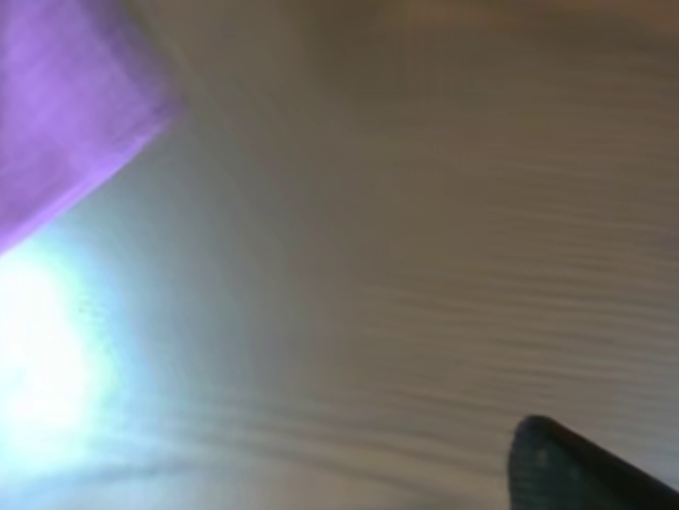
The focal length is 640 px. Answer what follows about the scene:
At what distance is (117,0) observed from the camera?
0.189m

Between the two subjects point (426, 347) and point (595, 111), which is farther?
point (426, 347)

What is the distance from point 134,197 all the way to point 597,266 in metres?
0.163

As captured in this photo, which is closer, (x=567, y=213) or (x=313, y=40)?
(x=313, y=40)

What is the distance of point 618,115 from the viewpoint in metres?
0.225

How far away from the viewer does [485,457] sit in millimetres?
263

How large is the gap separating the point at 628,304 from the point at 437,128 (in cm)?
9.6

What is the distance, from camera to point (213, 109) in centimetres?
20.5

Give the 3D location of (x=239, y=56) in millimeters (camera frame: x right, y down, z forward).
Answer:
(-32, -64, 201)

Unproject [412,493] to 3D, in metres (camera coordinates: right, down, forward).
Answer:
(0.027, 0.094, 0.264)

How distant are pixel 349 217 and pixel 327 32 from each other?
6.2cm

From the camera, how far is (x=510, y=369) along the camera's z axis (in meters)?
0.251

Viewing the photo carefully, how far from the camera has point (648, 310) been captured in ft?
0.820

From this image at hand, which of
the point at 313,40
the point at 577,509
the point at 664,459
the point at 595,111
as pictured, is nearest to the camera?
the point at 577,509

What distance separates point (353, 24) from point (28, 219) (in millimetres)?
125

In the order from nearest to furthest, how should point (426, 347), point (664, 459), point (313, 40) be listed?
point (313, 40) → point (426, 347) → point (664, 459)

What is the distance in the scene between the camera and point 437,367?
24.7 cm

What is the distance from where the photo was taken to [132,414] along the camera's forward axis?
0.237 m

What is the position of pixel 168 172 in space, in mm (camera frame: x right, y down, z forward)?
(-58, -28, 209)

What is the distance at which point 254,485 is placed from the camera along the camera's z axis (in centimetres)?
25.4

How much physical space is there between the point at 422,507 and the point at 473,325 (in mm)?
80

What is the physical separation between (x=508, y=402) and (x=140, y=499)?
0.148 meters
